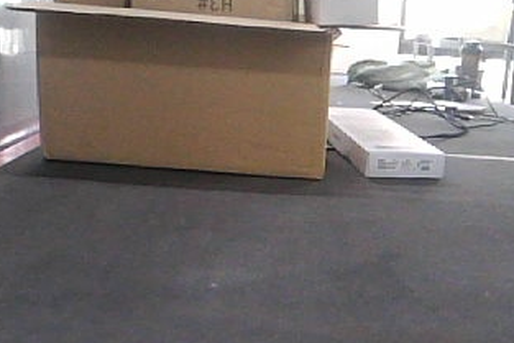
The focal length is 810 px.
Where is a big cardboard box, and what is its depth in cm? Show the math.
Location: (143, 87)
Edges: (37, 80), (327, 101)
Size in pixels = sqrt((327 - 37)**2 + (101 - 80)**2) = 291 px
True size ~ 43.9 cm
Depth = focal length * true size / size in pixels = 810 * 43.9 / 291 = 122.2 cm
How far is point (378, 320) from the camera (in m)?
0.726
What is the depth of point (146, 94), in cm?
125.0
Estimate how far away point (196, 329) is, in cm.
68.2
